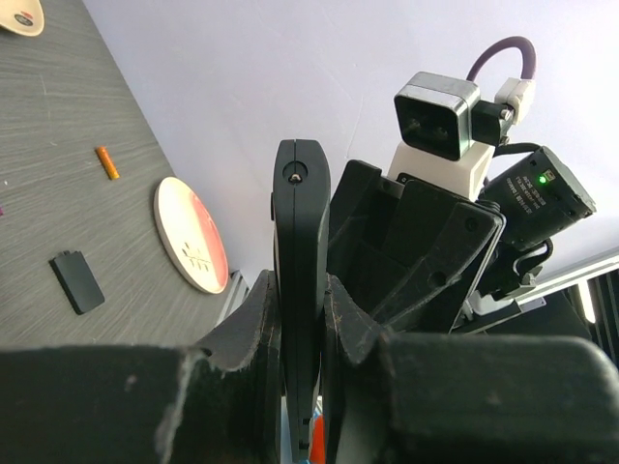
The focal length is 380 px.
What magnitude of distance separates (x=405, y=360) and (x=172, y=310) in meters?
0.509

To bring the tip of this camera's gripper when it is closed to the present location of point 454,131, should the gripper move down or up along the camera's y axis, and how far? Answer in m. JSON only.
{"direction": "up", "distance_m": 0.072}

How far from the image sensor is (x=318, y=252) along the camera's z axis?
9.0 cm

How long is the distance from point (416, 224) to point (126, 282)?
345 mm

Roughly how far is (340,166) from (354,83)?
0.154 meters

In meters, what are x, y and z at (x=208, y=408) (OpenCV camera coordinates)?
(-0.011, 0.019, 0.041)

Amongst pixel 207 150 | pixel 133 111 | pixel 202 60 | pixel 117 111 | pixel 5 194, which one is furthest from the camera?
pixel 207 150

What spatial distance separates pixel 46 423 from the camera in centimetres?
3.0

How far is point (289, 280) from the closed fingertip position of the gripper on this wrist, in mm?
56

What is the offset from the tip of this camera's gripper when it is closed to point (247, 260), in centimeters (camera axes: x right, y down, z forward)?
(-13.1, 3.8, 65.7)

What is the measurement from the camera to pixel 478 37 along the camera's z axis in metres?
0.671

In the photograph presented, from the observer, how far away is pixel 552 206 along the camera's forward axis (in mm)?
240

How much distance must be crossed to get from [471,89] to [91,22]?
2.137ft

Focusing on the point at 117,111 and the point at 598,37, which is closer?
the point at 117,111

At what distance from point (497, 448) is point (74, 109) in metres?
0.559

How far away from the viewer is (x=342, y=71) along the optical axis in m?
0.687

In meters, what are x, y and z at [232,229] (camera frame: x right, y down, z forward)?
(-0.159, -0.009, 0.776)

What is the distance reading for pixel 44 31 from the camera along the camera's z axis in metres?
0.469

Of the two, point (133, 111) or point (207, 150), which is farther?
point (207, 150)

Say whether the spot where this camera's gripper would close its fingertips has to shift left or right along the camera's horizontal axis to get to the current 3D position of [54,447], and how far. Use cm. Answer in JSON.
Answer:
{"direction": "left", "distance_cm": 1.6}

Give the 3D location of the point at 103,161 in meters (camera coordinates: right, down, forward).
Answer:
(-0.261, -0.091, 0.474)

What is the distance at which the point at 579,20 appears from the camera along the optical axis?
2.170ft

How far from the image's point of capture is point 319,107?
70.6 cm

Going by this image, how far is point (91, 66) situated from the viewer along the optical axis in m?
0.548

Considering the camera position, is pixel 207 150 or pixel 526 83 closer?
pixel 526 83

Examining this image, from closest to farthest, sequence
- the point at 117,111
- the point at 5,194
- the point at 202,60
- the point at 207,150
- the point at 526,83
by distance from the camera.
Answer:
1. the point at 526,83
2. the point at 5,194
3. the point at 117,111
4. the point at 202,60
5. the point at 207,150

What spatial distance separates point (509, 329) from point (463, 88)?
0.919 meters
